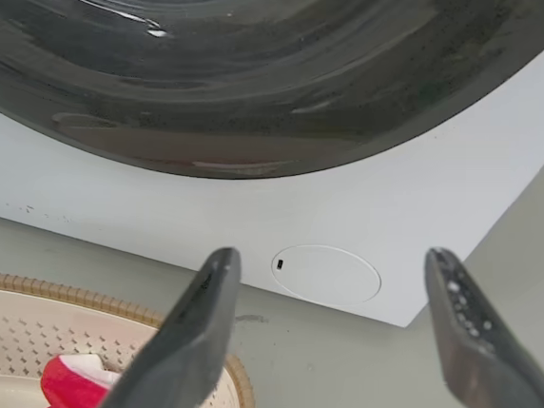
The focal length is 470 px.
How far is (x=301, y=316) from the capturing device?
545 millimetres

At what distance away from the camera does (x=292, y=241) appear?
44.9cm

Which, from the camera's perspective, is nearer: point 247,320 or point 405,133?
point 405,133

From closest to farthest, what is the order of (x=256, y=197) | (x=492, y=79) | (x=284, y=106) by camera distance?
(x=492, y=79) < (x=284, y=106) < (x=256, y=197)

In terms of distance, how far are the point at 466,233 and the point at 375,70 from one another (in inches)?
7.39

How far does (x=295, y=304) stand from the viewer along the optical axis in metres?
0.552

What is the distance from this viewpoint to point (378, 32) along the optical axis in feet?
0.799

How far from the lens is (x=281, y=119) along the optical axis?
0.299m

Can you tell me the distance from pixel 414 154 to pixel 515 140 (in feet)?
0.223

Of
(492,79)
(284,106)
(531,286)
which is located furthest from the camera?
(531,286)

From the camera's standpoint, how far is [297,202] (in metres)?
0.405

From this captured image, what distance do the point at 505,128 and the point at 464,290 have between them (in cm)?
24.5

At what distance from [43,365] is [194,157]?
0.264 metres

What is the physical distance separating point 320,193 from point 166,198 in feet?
0.492

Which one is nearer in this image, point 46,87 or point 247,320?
point 46,87

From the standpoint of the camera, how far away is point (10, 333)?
16.47 inches

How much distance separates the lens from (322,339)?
1.729 ft

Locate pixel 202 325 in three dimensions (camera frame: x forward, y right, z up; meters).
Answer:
(0.091, -0.013, -0.024)

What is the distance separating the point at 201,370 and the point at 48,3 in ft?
0.963

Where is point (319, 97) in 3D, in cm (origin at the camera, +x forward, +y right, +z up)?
(28.0, 2.8, 6.2)

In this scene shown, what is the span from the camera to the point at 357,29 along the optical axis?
25.0 cm

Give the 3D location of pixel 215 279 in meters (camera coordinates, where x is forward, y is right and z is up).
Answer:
(0.102, -0.012, -0.016)

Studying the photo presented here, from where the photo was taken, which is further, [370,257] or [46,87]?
[370,257]
